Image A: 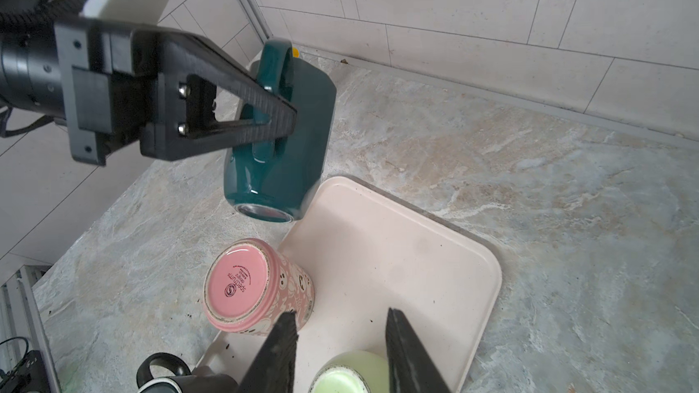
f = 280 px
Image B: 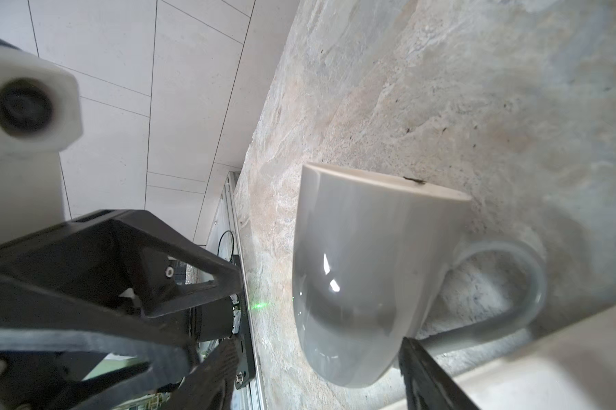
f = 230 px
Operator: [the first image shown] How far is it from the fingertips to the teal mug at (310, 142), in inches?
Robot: ~5.3 in
